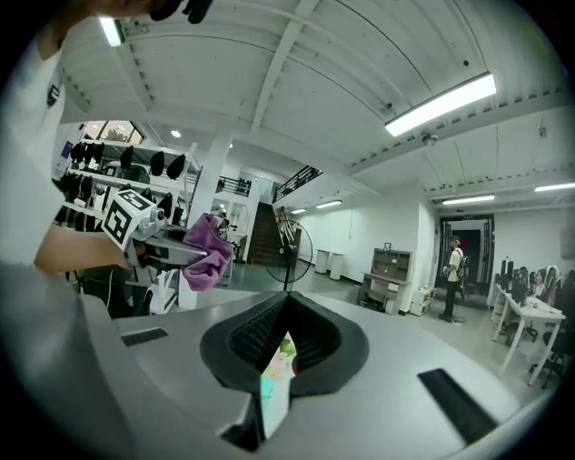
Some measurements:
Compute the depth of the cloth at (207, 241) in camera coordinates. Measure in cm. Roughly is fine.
23

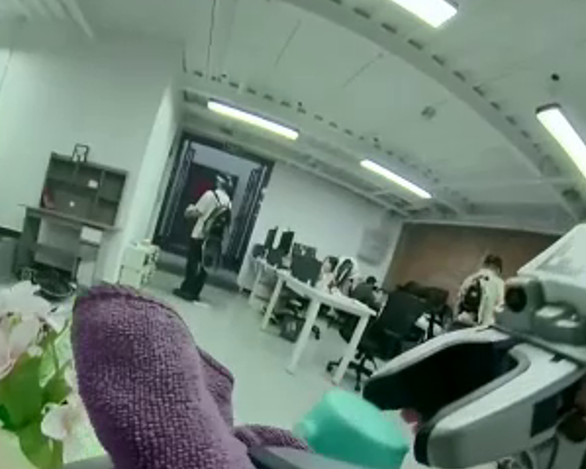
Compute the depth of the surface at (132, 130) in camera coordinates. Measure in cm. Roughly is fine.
287

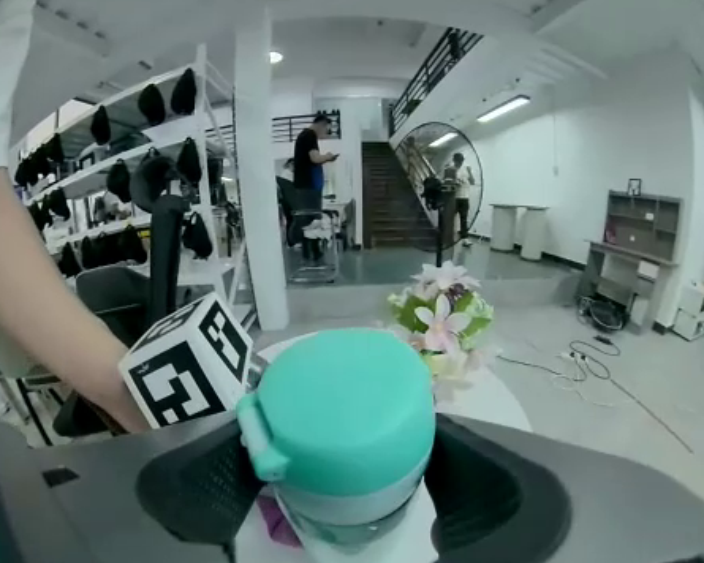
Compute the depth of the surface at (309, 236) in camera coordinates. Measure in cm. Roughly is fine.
209

